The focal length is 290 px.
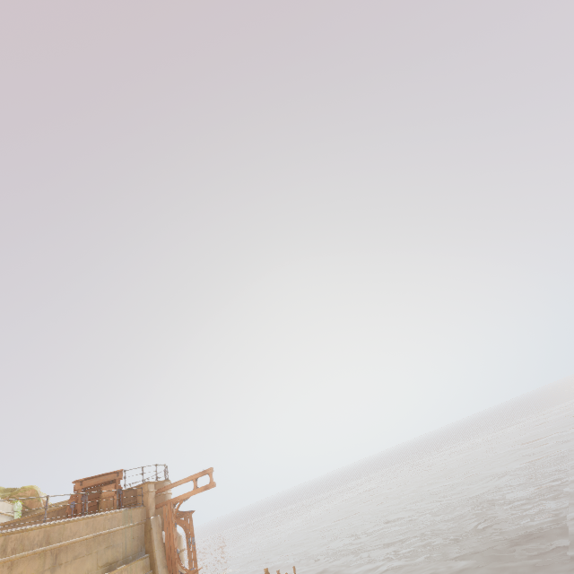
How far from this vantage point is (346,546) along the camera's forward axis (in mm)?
29578

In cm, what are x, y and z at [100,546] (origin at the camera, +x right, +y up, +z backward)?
(-791, -1103, -1220)

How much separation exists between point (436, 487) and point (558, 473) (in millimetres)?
19389

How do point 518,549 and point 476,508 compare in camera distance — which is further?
point 476,508

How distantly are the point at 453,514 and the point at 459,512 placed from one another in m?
0.59

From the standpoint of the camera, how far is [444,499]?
32688mm

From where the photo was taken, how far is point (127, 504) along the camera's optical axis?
15.9 metres

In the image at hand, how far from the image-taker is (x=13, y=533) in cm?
916

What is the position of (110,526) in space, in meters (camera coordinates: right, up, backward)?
(-8.02, -10.91, -13.05)

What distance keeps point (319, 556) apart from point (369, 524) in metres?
8.56

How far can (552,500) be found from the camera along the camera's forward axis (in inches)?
802

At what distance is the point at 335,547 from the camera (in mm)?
30875

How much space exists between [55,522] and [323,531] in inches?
1726

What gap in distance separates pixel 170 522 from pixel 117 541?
3.69 metres

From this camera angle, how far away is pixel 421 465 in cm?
7700

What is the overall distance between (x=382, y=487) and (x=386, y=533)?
139ft

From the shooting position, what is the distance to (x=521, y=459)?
120 ft

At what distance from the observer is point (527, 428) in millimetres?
64500

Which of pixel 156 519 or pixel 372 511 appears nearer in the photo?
pixel 156 519

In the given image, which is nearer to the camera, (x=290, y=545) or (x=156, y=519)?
(x=156, y=519)

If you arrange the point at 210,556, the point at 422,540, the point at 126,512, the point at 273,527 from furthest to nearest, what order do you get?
the point at 273,527 > the point at 210,556 > the point at 422,540 > the point at 126,512

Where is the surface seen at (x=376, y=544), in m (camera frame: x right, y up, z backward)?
(8.19, -23.67, -26.34)

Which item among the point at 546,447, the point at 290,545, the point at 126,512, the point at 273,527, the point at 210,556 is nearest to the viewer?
the point at 126,512
